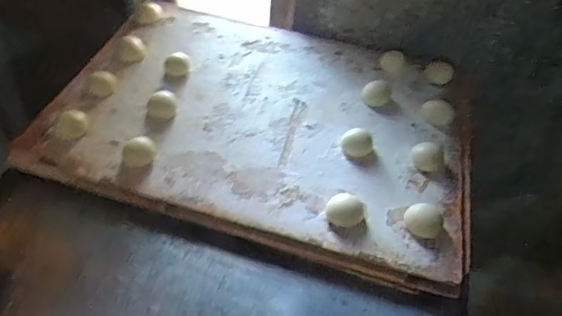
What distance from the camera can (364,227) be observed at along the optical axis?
559 mm

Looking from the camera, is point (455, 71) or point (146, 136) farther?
point (455, 71)

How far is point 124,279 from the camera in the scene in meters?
0.532

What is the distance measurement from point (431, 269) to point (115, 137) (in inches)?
17.47

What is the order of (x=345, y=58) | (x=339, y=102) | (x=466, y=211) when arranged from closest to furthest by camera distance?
(x=466, y=211), (x=339, y=102), (x=345, y=58)

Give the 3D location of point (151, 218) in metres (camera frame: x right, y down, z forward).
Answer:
(-0.165, 0.076, 0.569)

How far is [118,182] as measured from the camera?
58.8 cm

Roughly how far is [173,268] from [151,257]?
32 mm

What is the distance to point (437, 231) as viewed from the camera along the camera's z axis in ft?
1.842

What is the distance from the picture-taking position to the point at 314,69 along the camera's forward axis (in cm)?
75.2

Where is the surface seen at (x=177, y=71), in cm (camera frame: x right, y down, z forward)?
(-16.5, -13.8, 70.5)

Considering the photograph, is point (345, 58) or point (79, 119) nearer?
point (79, 119)

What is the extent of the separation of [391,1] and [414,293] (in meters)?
0.479

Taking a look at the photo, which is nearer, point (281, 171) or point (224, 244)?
point (224, 244)

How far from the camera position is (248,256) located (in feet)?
1.816

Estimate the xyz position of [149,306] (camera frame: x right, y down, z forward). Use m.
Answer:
(-0.148, 0.167, 0.508)

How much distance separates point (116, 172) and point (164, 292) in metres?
0.176

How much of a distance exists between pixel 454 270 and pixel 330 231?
14.8 centimetres

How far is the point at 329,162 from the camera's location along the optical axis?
63.4cm

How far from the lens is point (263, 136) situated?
2.151ft

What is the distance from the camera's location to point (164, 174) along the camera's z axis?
1.946ft

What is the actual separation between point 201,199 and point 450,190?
0.331 m

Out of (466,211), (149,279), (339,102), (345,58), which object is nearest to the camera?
(149,279)
